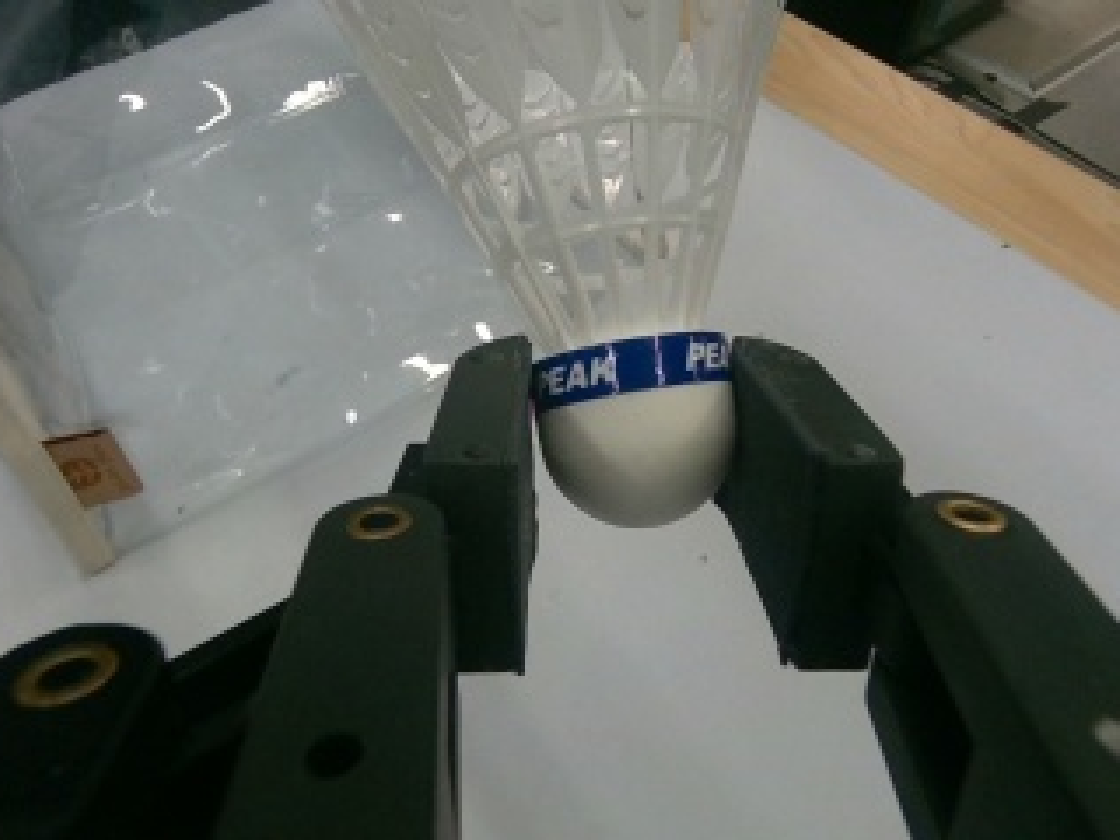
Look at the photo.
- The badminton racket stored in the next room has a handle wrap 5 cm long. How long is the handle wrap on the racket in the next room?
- The handle wrap is 5 cm long.
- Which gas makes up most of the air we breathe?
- Nitrogen
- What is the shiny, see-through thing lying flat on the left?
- A clear plastic sheet or bag
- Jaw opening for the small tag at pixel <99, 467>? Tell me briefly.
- 0.7 inches
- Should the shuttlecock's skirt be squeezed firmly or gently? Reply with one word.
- Gently
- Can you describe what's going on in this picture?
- A dark two-fingered gripper holds a white shuttlecock by its base above a pale surface, with a clear plastic sheet or bag lying nearby.
